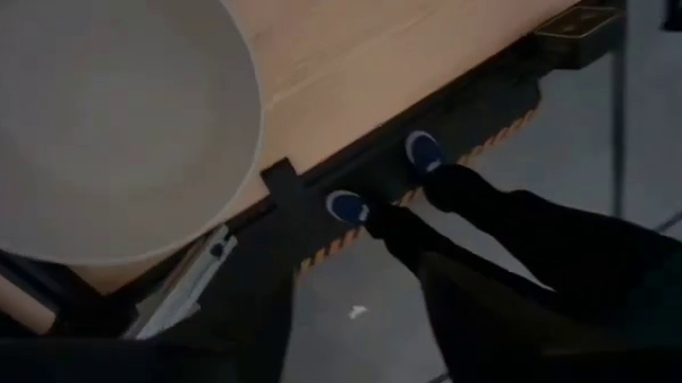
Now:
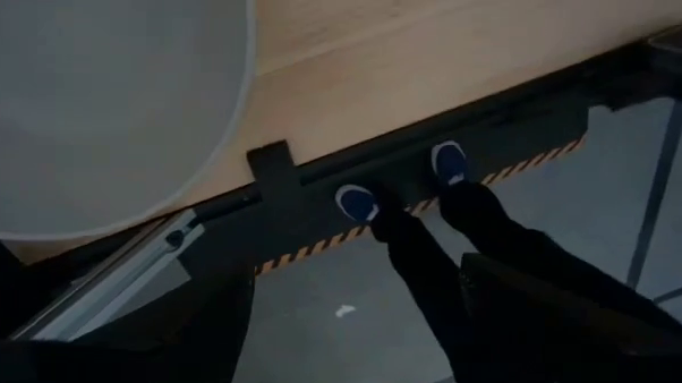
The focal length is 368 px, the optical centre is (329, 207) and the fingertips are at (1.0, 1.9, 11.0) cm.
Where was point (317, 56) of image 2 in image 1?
[298, 91]
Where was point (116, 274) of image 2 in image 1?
[181, 283]
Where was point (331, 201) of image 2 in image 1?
[324, 208]
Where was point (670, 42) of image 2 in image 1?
[553, 30]
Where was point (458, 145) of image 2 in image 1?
[428, 134]
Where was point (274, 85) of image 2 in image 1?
[273, 118]
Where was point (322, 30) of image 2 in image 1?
[297, 72]
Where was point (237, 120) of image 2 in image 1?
[258, 155]
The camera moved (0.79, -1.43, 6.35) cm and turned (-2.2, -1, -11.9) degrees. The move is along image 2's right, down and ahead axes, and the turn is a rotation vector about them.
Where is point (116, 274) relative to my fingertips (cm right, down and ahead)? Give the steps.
In image 1: (181, 283)
Lens distortion: small
With the camera's turn undone = (181, 283) rotated by (2.2, 1, 11.9) degrees = (178, 237)
Shift in x = 178 − 116 = 62 px
Pixels from centre = 178 − 329 = -151 px
Depth = (focal length × move right − pixels from centre × move ahead) ÷ shift = (368 × 0.79 − (-151) × 6.35) ÷ 62 = (290.72 − (-958.85)) ÷ 62 = 1249.57 ÷ 62 = 20.2 cm
Right of the camera ≈ -11.8 cm
Down from the camera ≈ 3.8 cm
Offset = (right, down, depth) − fingertips = (-11.8, 3.8, 20.2) − (1.0, 1.9, 11.0) = (-12.8, 1.9, 9.2) cm
Between the fingers? no
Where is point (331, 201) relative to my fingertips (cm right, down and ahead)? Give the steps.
In image 1: (324, 208)
Lens distortion: small
With the camera's turn undone = (324, 208) rotated by (2.2, 1, 11.9) degrees = (332, 194)
Shift in y = 194 − 201 = -7 px, too small to triangulate
Depth by eye ≈ 23.9 cm
Right of the camera = (x − centre x) × depth ÷ focal length = (331 − 329) × 23.9 ÷ 368 = 0.1 cm
Down from the camera = (y − centre y) × depth ÷ focal length = (201 − 207) × 23.9 ÷ 368 = -0.4 cm
Offset = (right, down, depth) − fingertips = (0.1, -0.4, 23.9) − (1.0, 1.9, 11.0) = (-0.9, -2.3, 12.9) cm
Between the fingers? no
